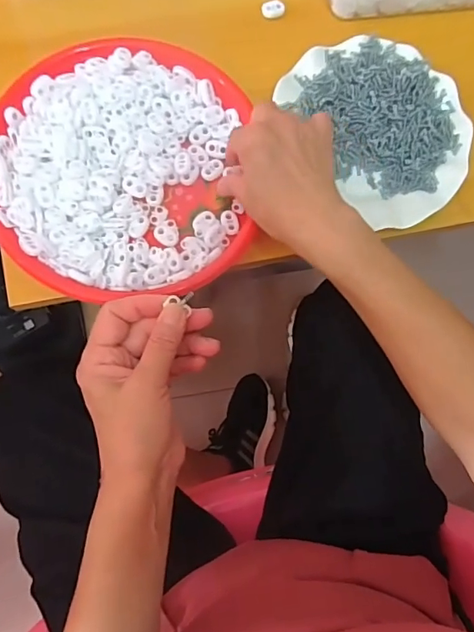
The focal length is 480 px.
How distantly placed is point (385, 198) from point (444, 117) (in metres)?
0.091

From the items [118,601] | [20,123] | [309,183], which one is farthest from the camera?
[20,123]

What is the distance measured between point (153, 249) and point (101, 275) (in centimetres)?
4.9

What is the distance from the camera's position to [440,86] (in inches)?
18.00

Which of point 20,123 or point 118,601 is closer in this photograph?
point 118,601

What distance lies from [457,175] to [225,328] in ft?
1.858

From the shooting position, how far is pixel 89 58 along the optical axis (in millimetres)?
458

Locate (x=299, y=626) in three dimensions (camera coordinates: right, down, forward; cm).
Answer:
(4.6, 22.3, 32.1)

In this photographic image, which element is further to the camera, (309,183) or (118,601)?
(309,183)

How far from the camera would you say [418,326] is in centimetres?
32.9

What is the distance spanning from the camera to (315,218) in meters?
0.345

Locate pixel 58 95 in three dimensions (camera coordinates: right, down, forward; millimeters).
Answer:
(-150, -185, 448)

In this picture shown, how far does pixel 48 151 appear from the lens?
1.446ft

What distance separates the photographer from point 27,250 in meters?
0.417

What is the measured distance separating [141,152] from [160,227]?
0.069m

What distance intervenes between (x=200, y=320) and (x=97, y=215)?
16.2cm

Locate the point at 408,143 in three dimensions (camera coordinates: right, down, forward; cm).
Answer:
(16.1, -15.6, 44.8)

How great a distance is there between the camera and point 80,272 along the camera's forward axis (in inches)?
16.55

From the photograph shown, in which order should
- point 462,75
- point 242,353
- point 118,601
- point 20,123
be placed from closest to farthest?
point 118,601
point 20,123
point 462,75
point 242,353

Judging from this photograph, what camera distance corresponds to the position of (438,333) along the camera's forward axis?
32.0 cm

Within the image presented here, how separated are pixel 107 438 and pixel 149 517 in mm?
59

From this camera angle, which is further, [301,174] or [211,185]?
[211,185]

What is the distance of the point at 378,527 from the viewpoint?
0.449 meters
